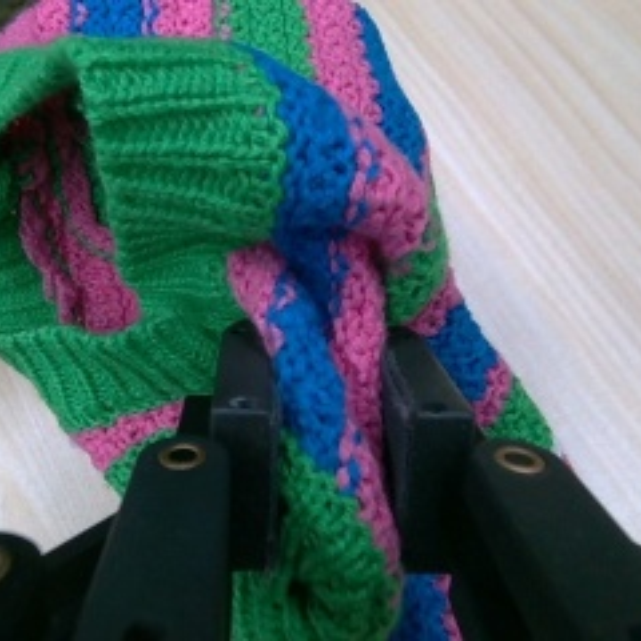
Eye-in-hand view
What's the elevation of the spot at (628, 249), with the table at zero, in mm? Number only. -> 0
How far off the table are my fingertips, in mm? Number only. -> 112
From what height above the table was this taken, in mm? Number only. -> 220
